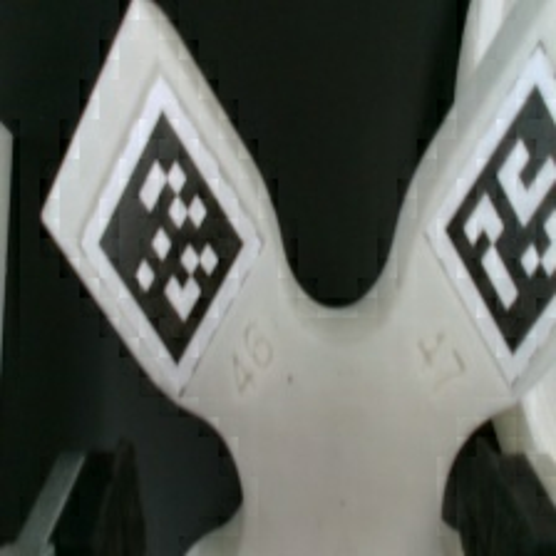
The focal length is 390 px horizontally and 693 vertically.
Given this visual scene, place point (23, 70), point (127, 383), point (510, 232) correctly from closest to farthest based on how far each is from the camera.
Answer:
point (510, 232) < point (127, 383) < point (23, 70)

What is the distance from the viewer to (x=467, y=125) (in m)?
0.074

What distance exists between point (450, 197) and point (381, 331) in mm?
20

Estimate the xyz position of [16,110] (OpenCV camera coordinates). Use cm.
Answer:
(-9.8, -3.4, 14.5)

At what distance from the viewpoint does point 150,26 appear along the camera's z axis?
7.5 cm

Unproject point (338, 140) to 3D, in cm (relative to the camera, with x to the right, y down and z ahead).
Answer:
(2.0, -2.6, 13.5)

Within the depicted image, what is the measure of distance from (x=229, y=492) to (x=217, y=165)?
0.065 metres

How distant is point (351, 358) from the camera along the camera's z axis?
8.1cm

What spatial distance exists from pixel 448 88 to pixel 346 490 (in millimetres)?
91

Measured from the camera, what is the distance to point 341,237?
5.09 inches

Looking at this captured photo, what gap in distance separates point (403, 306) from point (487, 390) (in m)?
0.020

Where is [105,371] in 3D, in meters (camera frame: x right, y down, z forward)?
(-0.057, 0.018, 0.127)

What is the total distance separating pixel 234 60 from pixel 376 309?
8.5 centimetres

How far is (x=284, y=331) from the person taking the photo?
0.268 feet

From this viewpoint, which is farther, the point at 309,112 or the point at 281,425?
the point at 309,112

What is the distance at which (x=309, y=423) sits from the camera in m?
0.084

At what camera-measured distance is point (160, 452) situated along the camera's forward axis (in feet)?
0.401

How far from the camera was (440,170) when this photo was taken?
0.076 metres

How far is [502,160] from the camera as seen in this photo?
7.3 centimetres

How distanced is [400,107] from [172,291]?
0.090 metres

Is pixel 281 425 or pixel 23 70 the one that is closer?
pixel 281 425

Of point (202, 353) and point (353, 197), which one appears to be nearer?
point (202, 353)

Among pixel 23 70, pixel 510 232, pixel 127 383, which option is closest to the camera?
pixel 510 232
